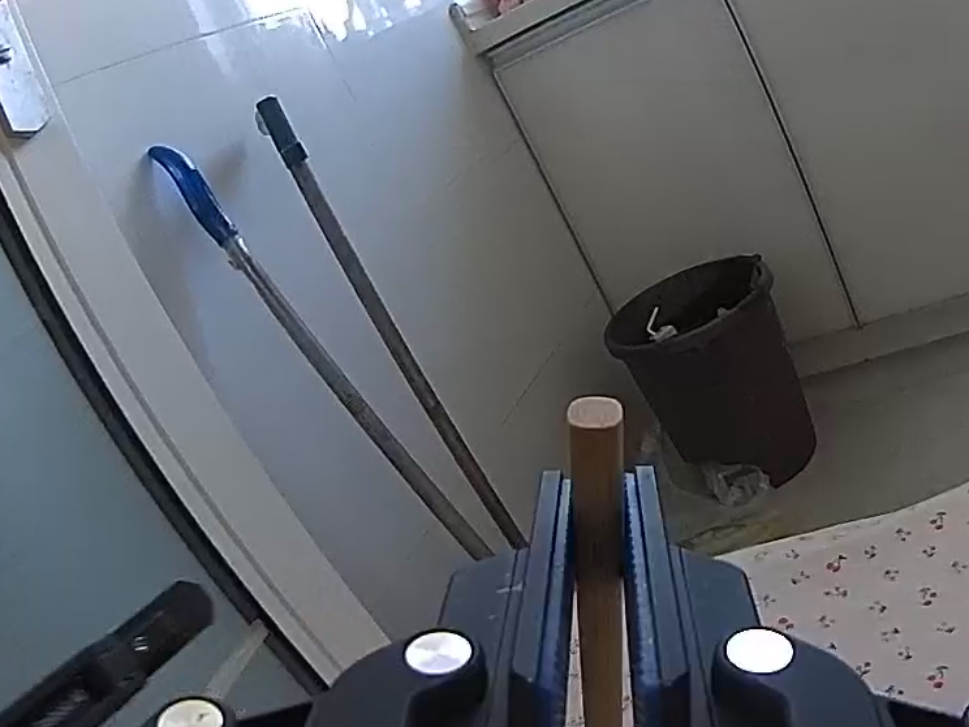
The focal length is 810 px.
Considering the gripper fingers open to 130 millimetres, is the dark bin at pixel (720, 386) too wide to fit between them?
Yes
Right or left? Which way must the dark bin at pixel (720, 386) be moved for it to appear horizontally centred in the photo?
Left
